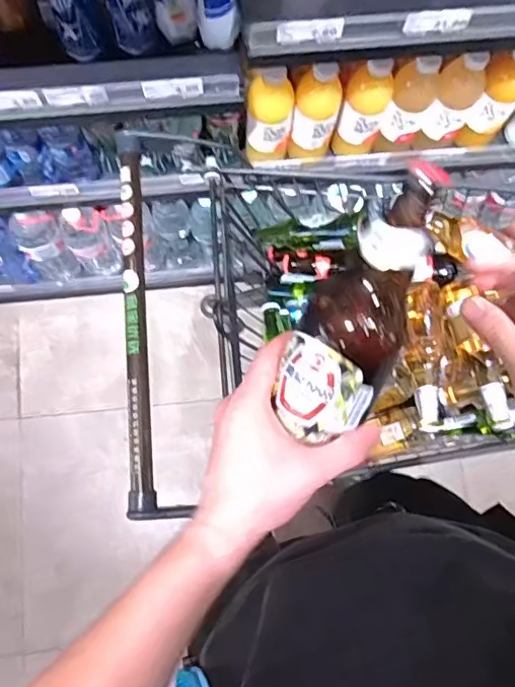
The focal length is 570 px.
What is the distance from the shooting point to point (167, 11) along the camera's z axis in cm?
84.4

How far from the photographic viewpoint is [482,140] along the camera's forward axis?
1.125 meters

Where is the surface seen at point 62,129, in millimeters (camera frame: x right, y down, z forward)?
(-323, -353, 946)

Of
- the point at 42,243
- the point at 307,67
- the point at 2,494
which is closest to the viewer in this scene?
the point at 307,67

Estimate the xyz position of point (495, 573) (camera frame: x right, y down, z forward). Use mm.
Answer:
(142, 138, 336)

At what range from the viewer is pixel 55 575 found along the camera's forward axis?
144.6 centimetres

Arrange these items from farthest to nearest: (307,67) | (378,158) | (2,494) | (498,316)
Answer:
(2,494), (378,158), (307,67), (498,316)

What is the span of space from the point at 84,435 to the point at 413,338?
1028 mm

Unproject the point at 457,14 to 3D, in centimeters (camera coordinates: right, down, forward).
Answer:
(27.4, -44.9, 78.7)

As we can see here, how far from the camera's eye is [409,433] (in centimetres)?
82.8

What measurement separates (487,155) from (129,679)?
115.5 centimetres

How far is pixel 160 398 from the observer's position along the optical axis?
1.550 metres

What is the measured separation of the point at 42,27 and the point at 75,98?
15.9 cm

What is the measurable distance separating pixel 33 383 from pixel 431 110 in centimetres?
117.1

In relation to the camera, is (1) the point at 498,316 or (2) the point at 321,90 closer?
(1) the point at 498,316

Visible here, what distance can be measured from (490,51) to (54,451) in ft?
4.338

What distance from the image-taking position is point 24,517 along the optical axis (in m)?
1.457

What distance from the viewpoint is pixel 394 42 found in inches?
32.40

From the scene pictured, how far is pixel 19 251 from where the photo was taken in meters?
1.289

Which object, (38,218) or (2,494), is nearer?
(38,218)

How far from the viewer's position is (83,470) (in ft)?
4.986

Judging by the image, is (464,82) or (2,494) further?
(2,494)

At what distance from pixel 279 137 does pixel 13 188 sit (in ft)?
1.703
